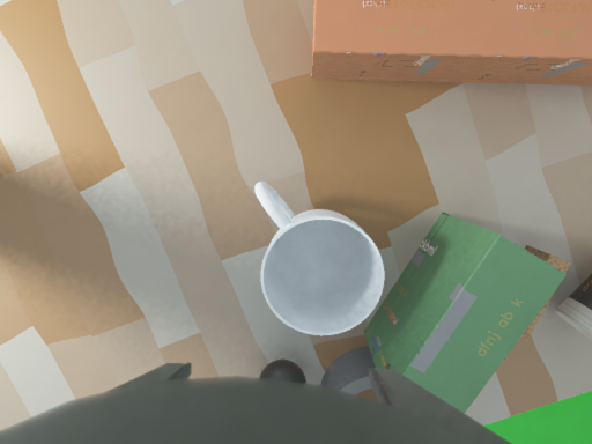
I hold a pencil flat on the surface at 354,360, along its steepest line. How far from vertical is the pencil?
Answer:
0 degrees.
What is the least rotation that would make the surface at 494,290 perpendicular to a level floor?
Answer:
90 degrees.
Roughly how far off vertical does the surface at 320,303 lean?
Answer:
6 degrees.
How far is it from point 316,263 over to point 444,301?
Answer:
12 centimeters.
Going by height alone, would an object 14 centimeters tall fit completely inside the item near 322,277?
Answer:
No.
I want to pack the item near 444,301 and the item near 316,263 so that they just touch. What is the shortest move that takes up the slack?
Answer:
3 centimeters.
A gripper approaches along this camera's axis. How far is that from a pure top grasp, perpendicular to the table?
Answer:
9 degrees.
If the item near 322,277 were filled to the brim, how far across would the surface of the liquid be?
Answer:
8 centimeters.
